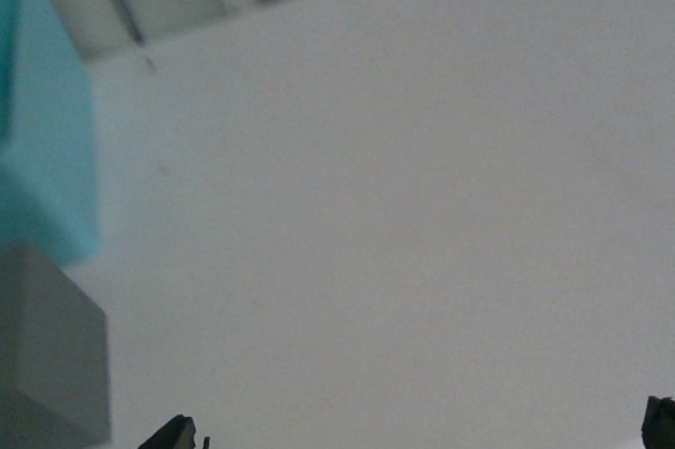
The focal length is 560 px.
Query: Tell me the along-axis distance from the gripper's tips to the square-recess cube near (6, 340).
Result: roughly 13.4 centimetres
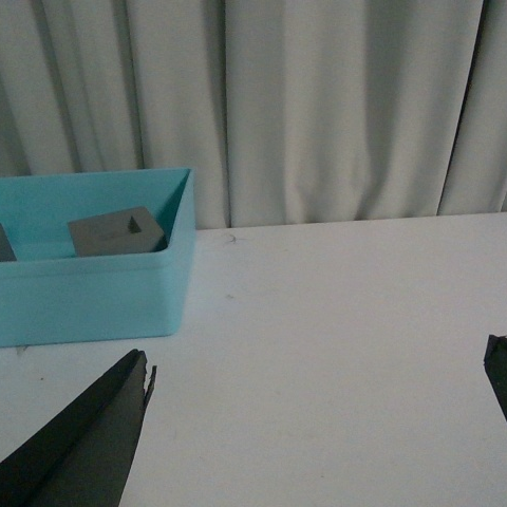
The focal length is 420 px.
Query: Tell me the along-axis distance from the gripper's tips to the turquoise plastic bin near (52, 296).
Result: roughly 24.0 centimetres
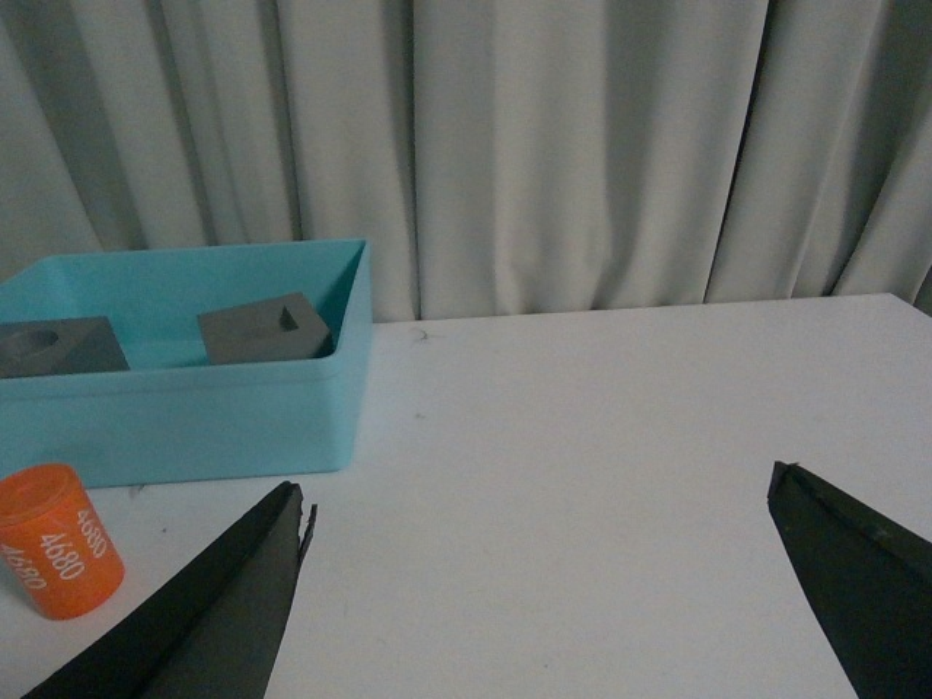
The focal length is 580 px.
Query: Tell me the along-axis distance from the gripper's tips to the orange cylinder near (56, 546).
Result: roughly 13.8 centimetres
